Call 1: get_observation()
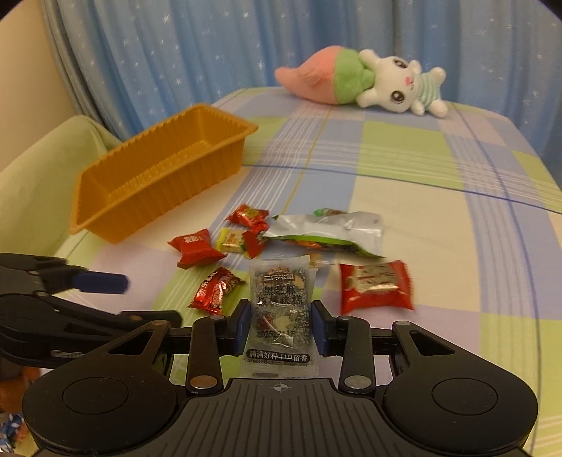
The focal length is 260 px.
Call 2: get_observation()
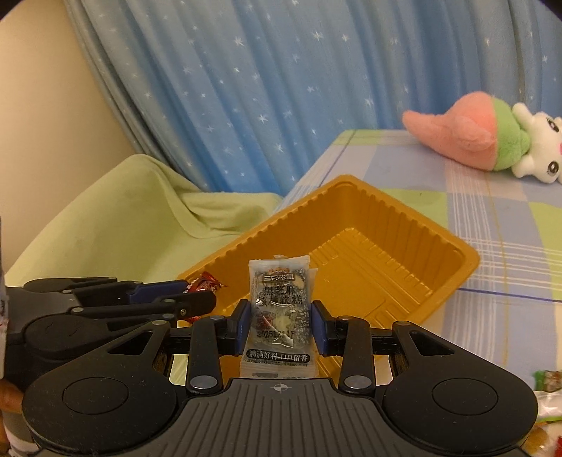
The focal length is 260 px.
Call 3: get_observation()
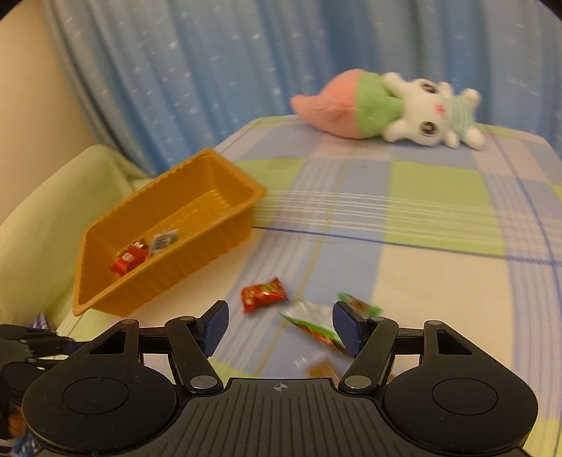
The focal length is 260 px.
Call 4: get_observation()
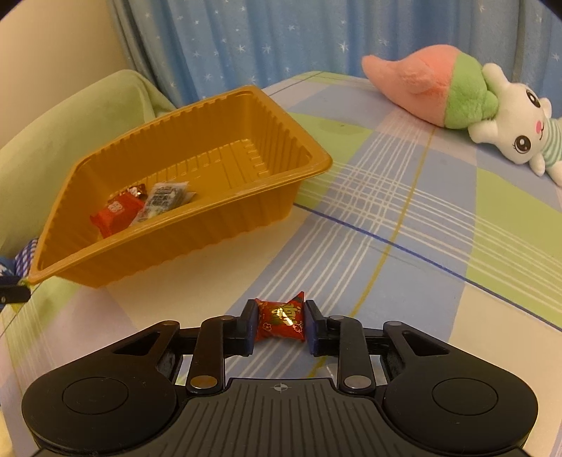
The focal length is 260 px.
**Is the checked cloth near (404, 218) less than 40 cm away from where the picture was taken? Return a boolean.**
True

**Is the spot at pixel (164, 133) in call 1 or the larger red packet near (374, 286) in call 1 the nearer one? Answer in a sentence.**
In the comparison between the spot at pixel (164, 133) in call 1 and the larger red packet near (374, 286) in call 1, the closer to the camera is the larger red packet near (374, 286) in call 1.

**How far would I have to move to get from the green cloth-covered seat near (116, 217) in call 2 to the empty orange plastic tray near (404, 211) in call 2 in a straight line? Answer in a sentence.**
The real-world distance between the green cloth-covered seat near (116, 217) in call 2 and the empty orange plastic tray near (404, 211) in call 2 is approximately 103.9 cm.

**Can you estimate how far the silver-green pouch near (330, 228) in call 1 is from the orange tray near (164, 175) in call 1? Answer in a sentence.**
The orange tray near (164, 175) in call 1 and the silver-green pouch near (330, 228) in call 1 sit about 19.3 cm from each other.

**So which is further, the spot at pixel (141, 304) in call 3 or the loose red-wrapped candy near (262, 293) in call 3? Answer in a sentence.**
For the spot at pixel (141, 304) in call 3 versus the loose red-wrapped candy near (262, 293) in call 3, the deeper object is the spot at pixel (141, 304) in call 3.

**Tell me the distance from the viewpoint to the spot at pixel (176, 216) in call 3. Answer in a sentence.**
The range from the camera to the spot at pixel (176, 216) in call 3 is 41.9 cm.

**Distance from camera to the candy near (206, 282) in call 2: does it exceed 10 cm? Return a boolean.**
True

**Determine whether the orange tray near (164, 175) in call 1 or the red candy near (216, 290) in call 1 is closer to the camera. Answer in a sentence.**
Of the orange tray near (164, 175) in call 1 and the red candy near (216, 290) in call 1, the lower depth value goes to the red candy.

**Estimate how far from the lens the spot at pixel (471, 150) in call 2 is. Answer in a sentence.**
The camera is separated from the spot at pixel (471, 150) in call 2 by 31.7 cm.

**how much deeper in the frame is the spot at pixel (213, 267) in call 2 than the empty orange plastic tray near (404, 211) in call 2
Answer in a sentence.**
The extra depth of the spot at pixel (213, 267) in call 2 over the empty orange plastic tray near (404, 211) in call 2 is 5.4 cm.

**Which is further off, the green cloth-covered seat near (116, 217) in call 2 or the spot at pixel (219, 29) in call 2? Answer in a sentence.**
In terms of distance to the camera, between the green cloth-covered seat near (116, 217) in call 2 and the spot at pixel (219, 29) in call 2 the larger belongs to the green cloth-covered seat near (116, 217) in call 2.

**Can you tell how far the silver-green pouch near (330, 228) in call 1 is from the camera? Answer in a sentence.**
Seen from the camera, the silver-green pouch near (330, 228) in call 1 lies at a depth of 23.8 cm.

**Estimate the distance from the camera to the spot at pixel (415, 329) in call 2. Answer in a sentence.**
Measured from the camera, the spot at pixel (415, 329) in call 2 is 8.0 cm away.

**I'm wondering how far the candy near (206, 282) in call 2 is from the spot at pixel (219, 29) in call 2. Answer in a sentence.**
From the spot at pixel (219, 29) in call 2 to the candy near (206, 282) in call 2 it is 74.8 cm.

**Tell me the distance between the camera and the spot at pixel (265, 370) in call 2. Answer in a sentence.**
The scene depth at the spot at pixel (265, 370) in call 2 is 12.6 cm.

